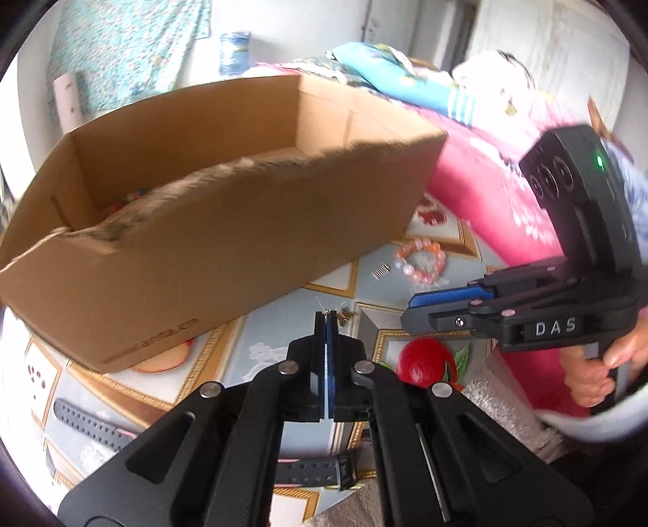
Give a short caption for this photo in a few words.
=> Grippers over a cluttered patterned surface
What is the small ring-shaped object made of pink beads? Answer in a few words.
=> A beaded bracelet
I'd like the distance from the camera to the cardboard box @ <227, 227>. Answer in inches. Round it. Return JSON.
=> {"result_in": 4}
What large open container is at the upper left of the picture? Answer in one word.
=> Box
